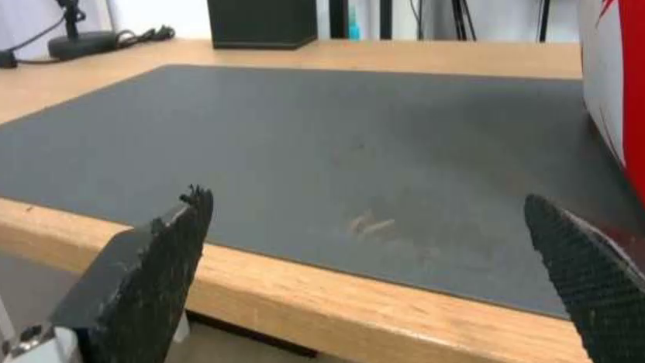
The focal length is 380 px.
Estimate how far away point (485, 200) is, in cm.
28.3
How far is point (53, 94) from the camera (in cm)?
59.7
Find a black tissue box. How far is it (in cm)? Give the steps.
Pixel: (252, 15)
Endpoints: (210, 20), (315, 13)
Apparent size = sqrt((315 - 210)**2 + (20 - 13)**2) = 105 px
Physical size ~ 22.3 cm
Distance = focal length * physical size / apparent size = 380 * 22.3 / 105 = 80.7 cm
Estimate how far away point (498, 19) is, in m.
2.704
